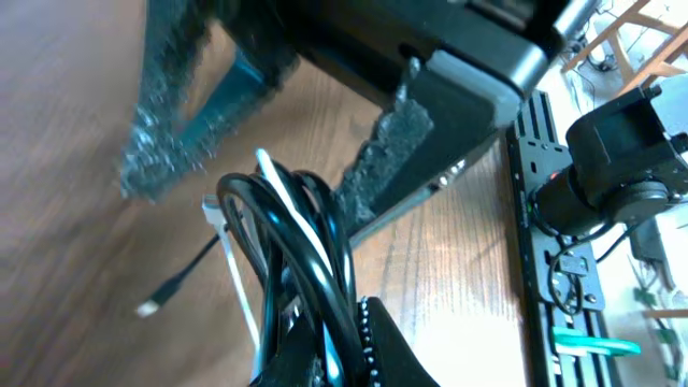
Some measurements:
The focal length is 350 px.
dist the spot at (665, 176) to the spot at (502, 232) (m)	0.16
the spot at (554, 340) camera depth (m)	0.32
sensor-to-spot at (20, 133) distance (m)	0.36
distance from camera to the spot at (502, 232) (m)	0.39
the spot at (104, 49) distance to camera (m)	0.43
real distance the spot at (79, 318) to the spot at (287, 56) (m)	0.29
